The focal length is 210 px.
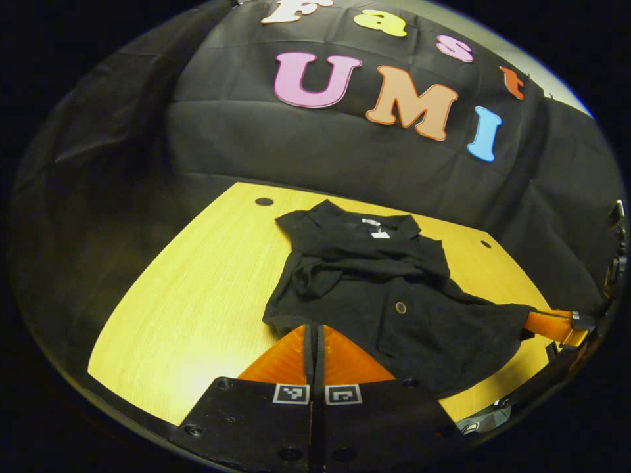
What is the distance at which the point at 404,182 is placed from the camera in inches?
28.04

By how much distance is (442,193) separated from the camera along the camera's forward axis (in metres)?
0.71

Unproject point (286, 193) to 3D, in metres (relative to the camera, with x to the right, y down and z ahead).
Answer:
(-0.090, -0.153, 0.635)

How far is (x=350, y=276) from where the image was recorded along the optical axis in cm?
32.2

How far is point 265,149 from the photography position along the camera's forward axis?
26.21 inches

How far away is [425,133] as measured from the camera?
1.959 ft

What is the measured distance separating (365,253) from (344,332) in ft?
0.50

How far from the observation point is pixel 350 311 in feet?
0.87

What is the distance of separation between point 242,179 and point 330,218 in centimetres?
43.9

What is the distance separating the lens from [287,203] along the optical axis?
567mm

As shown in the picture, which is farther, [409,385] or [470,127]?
[470,127]

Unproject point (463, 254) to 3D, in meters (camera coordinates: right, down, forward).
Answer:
(0.433, 0.059, 0.495)

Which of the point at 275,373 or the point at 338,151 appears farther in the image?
the point at 338,151

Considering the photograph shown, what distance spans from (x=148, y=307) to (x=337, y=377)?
0.27 metres

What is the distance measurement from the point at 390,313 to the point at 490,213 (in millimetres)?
914

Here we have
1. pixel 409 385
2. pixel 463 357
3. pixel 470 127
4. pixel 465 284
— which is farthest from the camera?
pixel 470 127

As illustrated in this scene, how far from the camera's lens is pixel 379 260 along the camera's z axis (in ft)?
1.10

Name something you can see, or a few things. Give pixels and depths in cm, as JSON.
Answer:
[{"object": "black garment", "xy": [384, 288], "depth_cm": 30.6}, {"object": "wooden bench", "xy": [192, 309], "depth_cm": 22.6}]
